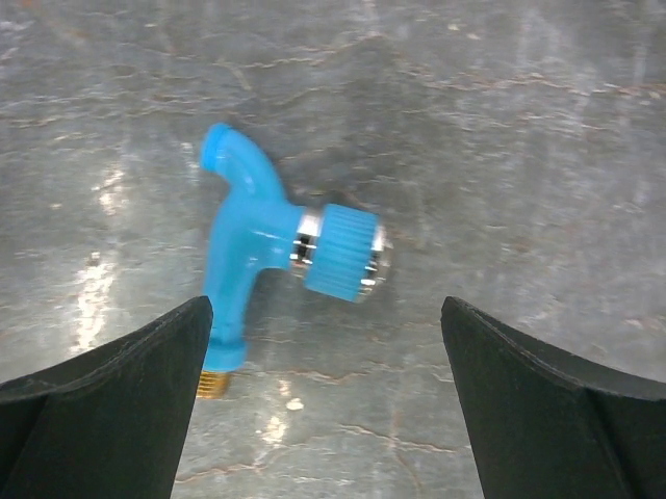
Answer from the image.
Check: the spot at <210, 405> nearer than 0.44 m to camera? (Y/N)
Y.
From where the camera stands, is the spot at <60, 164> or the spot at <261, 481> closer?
The spot at <60, 164>.
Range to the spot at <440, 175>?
0.195 m.
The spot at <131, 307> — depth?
0.175 m.
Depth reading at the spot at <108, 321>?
0.173 m.
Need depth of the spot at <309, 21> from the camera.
0.174 m.
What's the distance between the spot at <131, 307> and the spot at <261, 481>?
0.105 m.
